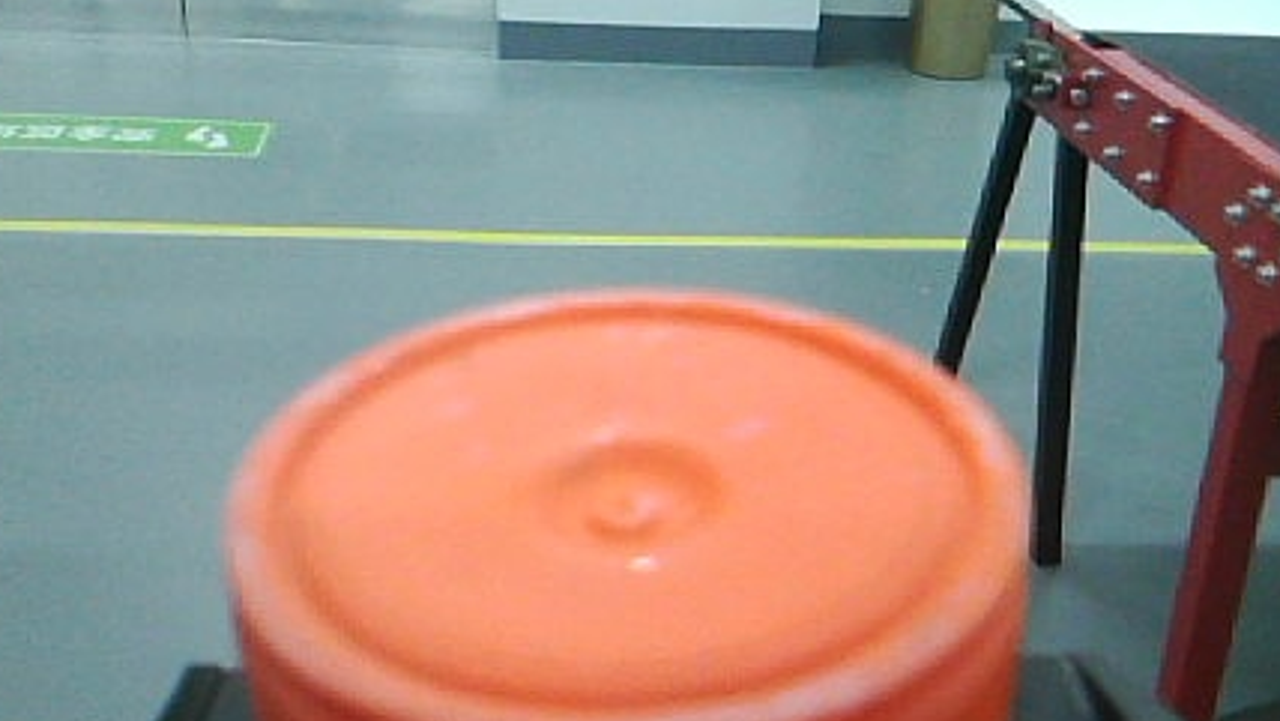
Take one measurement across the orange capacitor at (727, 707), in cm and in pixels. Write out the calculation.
Actual span ≈ 4.0 cm
Edges: (255, 707), (1012, 707)
Apparent span = 1012 − 255 = 757 px
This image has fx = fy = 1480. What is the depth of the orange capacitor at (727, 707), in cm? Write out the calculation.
Depth = focal length × actual span ÷ apparent span = 1480 × 4.0 ÷ 757 = 7.8 cm
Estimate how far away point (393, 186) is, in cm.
349.4
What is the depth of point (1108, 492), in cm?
233.2
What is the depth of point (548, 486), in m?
0.08
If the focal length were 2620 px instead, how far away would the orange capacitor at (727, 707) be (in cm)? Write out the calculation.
Depth = focal length × actual span ÷ apparent span = 2620 × 4.0 ÷ 757 = 13.8 cm
